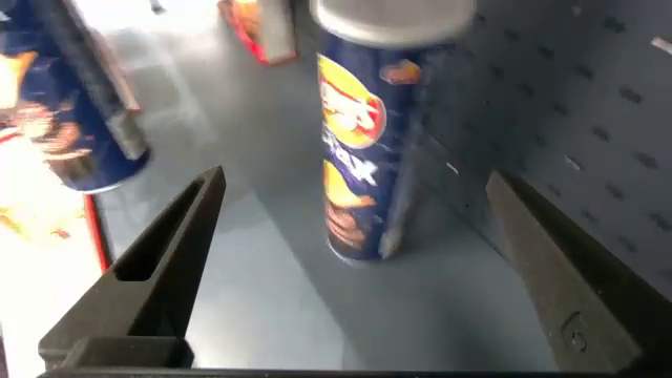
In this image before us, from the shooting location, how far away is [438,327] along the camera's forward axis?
0.265 m

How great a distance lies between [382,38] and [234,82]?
1.165 ft

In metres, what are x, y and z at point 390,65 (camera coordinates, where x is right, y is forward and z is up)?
(0.024, 0.145, 0.052)

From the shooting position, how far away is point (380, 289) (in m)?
0.283

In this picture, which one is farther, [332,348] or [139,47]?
[139,47]

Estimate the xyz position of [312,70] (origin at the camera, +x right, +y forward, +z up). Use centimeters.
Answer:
(-3.0, 46.5, 16.0)

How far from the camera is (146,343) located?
0.062m

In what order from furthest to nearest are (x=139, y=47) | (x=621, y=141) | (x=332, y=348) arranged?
1. (x=139, y=47)
2. (x=332, y=348)
3. (x=621, y=141)

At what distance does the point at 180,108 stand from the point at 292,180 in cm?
18.3

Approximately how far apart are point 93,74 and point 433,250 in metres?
0.279

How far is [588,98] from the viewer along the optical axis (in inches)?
7.38

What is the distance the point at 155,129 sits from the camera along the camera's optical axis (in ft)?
1.299

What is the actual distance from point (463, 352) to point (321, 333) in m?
0.107

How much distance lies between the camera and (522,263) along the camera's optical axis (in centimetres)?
9.9

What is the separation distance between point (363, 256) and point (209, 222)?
7.65 inches

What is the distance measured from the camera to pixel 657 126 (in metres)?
0.168

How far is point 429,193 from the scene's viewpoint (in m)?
0.338

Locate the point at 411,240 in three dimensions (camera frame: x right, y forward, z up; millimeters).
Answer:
(69, 309, -47)

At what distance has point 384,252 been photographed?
28.5 centimetres

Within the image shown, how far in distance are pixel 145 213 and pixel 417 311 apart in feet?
0.871

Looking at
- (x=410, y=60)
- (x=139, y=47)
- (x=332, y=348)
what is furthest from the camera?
(x=139, y=47)

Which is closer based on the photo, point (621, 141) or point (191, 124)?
point (621, 141)

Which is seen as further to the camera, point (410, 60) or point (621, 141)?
point (621, 141)
